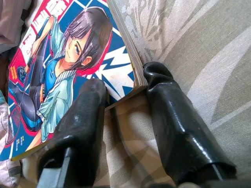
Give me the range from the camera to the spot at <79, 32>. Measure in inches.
5.2 in

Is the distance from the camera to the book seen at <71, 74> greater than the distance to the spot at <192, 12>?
Yes

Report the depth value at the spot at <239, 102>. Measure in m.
0.068 m

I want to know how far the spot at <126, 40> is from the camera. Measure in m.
0.102 m

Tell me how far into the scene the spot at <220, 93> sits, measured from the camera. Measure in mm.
73 mm

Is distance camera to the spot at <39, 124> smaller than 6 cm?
No

